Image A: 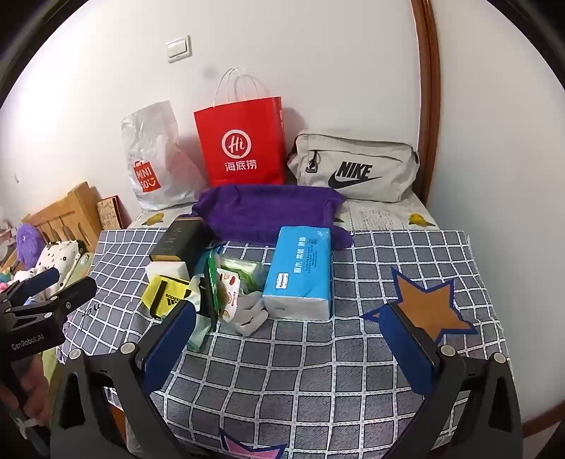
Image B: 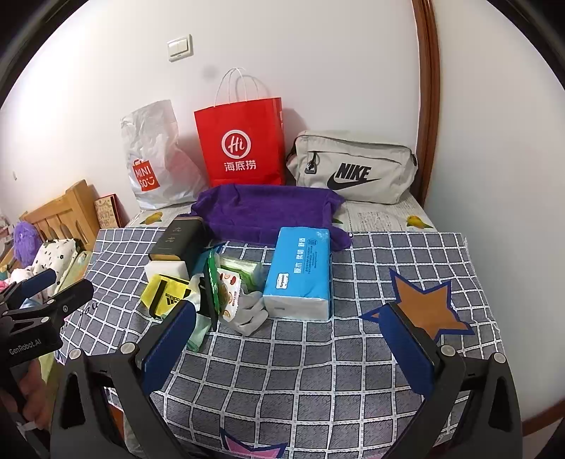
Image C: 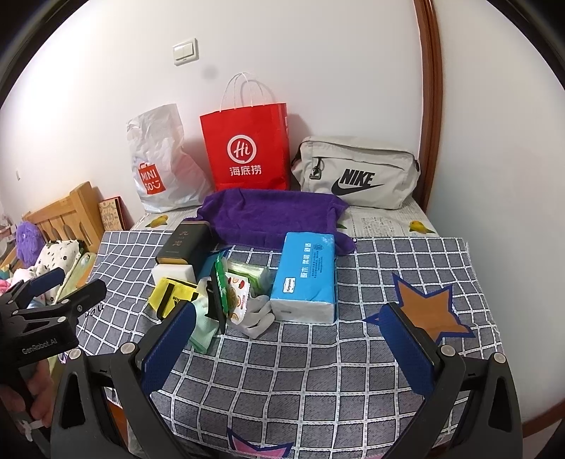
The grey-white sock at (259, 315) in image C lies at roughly 0.295 m from the camera.
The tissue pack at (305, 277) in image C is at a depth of 0.310 m.
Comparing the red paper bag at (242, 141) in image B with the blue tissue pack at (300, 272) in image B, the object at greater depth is the red paper bag.
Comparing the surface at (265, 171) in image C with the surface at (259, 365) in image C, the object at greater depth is the surface at (265, 171) in image C.
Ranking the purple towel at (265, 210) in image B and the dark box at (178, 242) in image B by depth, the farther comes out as the purple towel.
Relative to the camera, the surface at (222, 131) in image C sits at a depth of 0.532 m.
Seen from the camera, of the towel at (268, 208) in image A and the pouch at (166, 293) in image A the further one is the towel.
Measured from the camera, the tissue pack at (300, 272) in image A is 0.299 m away.
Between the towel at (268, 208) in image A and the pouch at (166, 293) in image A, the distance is 0.330 m.
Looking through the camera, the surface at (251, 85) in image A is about 0.542 m away.
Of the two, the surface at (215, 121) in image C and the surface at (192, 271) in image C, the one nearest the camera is the surface at (192, 271) in image C.
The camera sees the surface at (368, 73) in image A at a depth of 0.494 m.
